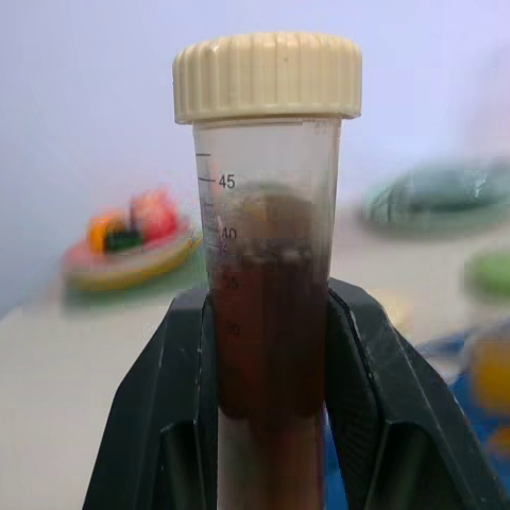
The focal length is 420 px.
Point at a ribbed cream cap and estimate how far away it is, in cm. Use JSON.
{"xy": [276, 73], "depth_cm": 6.3}
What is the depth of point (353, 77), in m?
0.069
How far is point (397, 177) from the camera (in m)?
0.625
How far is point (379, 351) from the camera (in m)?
0.065
